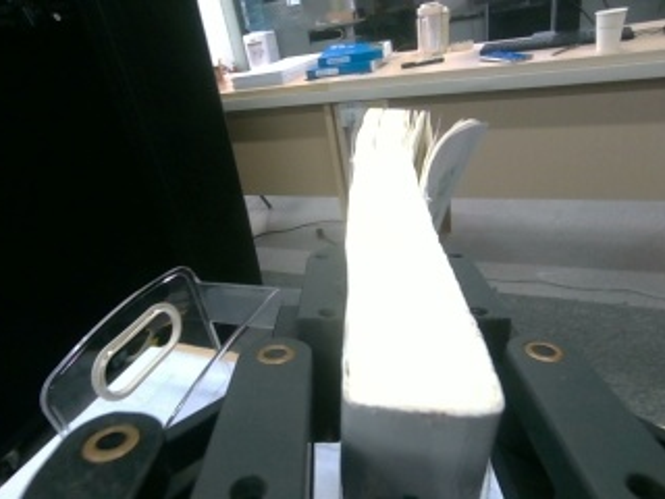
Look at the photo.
(1) The spot at pixel (208,61) and the spot at pixel (553,456): which of them is farther from the lens?
1: the spot at pixel (553,456)
2: the spot at pixel (208,61)
Solution: 2
(2) Camera-to-spot at pixel (639,217) range?
1: 1.82 metres
2: 2.77 metres
Solution: 1
(3) Looking at this photo, what's the depth of the spot at pixel (636,246)?
1: 2.91 metres
2: 1.65 metres
Solution: 2
(4) the depth at the spot at pixel (171,331)?
1: 0.18 metres
2: 0.36 metres
3: 0.09 metres
Solution: 2
(5) I want to know how far the spot at pixel (73,285) is from the camera.
1: 1.30 metres
2: 0.79 metres
Solution: 1
(6) camera to the spot at pixel (107,63) distance pls
1: 1.23 metres
2: 3.15 metres
3: 0.77 metres
4: 1.97 metres
Solution: 1
